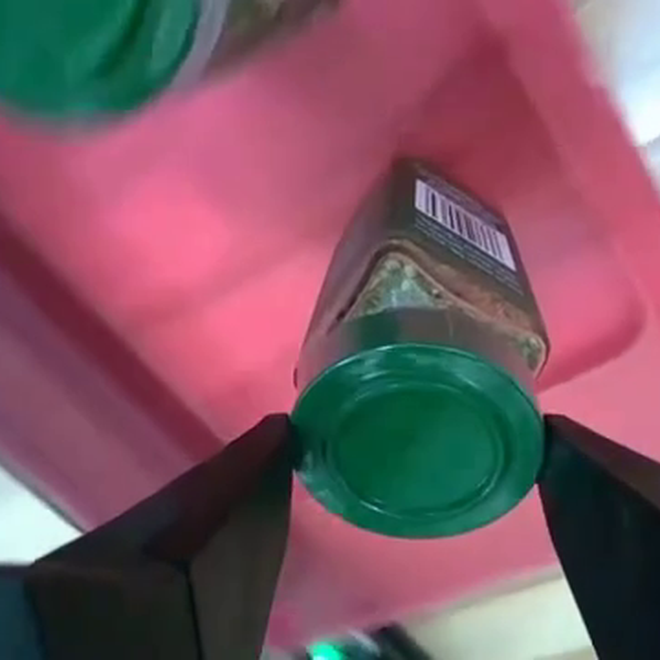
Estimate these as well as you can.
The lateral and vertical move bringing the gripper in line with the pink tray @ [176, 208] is 7.2 centimeters left and 2.8 centimeters up.
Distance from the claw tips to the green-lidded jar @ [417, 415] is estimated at 1.3 centimeters.
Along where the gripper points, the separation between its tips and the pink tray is 10.3 centimeters.
